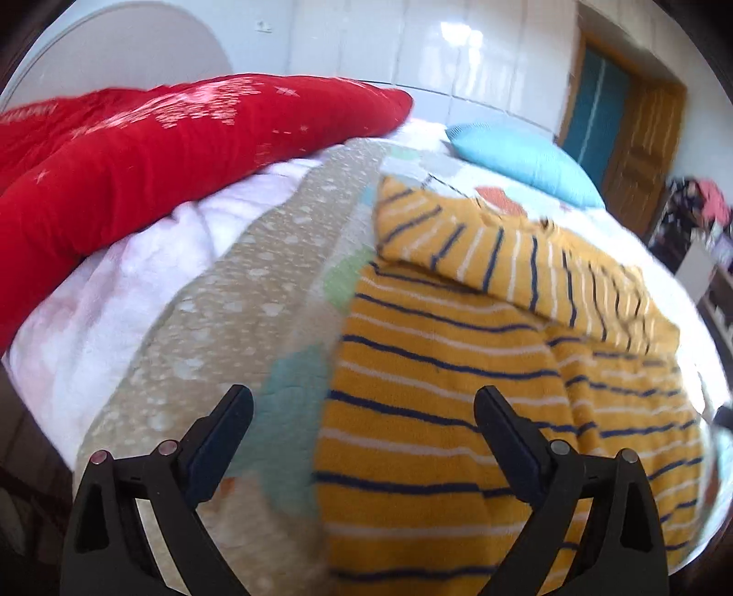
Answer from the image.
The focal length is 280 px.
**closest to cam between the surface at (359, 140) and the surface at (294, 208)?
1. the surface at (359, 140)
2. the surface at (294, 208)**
2

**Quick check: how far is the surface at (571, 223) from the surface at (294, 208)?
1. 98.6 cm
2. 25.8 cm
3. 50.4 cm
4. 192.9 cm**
3

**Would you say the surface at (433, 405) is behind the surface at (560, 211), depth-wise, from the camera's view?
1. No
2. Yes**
1

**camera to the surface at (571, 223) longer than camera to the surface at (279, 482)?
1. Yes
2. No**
1

